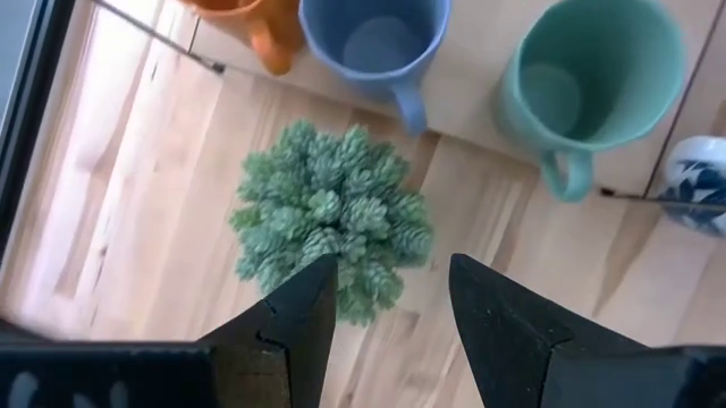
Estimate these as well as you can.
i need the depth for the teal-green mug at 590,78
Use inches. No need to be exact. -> Around 10 in.
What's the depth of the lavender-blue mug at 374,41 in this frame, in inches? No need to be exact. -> I'd say 12 in.
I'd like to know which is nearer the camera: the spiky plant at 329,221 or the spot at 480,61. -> Closer: the spiky plant at 329,221
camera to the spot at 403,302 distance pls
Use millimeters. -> 359 mm, roughly.
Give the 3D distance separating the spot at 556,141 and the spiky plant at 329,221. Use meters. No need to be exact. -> Estimated: 0.14 m.
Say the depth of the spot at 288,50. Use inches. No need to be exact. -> Maybe 11 in.
